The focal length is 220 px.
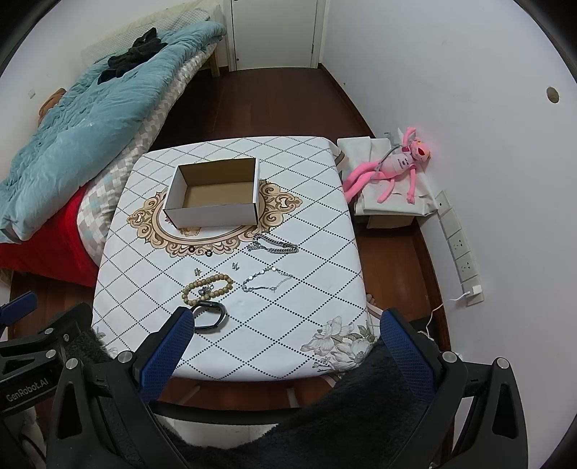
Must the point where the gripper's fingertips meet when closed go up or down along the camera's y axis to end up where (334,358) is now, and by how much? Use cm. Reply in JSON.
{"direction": "down", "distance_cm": 14.9}

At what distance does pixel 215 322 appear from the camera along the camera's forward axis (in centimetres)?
33.8

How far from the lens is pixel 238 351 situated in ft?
1.081

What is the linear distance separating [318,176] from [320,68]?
2.114m

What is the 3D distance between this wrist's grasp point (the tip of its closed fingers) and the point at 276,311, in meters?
0.244

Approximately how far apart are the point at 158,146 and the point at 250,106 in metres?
0.694

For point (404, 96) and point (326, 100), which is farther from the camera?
point (326, 100)

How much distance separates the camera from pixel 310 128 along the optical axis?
1.257 metres

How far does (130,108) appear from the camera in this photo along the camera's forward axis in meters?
0.479

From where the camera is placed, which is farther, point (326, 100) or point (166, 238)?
point (326, 100)

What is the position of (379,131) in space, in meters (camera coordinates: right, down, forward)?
(0.525, -0.641, 1.056)

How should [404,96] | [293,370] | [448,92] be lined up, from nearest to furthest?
1. [293,370]
2. [448,92]
3. [404,96]

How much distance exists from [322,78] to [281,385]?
92.35 inches

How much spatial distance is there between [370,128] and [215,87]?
4.555 feet

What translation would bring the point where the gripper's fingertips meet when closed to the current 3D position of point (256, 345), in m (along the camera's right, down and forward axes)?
(-0.050, 0.127, 0.206)

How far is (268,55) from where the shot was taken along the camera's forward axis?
1.608m

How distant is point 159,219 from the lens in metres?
0.432

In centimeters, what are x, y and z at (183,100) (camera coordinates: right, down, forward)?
(-87.5, -123.7, 145.0)

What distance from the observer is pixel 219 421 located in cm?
29.0

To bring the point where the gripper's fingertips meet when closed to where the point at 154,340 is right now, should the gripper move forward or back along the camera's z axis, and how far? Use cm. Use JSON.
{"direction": "back", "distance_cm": 5.3}

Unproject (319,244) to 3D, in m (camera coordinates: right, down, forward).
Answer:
(0.062, -0.002, 0.419)

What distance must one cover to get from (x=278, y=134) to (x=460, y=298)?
4.084 ft

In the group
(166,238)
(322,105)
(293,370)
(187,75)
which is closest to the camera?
(293,370)

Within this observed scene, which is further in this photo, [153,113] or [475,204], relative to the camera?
[153,113]

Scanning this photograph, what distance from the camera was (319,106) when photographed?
4.560 ft

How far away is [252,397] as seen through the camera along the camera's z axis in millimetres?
648

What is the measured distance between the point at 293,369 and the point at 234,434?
169mm
